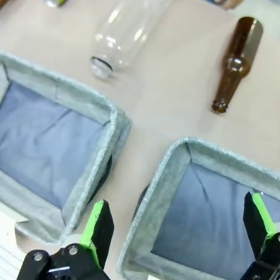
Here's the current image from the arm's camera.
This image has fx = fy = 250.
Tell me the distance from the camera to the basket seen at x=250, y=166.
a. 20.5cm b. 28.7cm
b. 28.7cm
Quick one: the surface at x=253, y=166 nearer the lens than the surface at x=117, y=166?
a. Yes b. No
a. Yes
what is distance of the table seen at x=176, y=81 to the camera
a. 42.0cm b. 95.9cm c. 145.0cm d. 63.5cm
a. 42.0cm
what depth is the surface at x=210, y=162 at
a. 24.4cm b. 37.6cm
b. 37.6cm
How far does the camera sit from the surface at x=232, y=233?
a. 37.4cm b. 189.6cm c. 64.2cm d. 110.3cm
a. 37.4cm
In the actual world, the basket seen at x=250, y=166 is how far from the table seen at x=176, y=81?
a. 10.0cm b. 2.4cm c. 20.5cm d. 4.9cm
c. 20.5cm
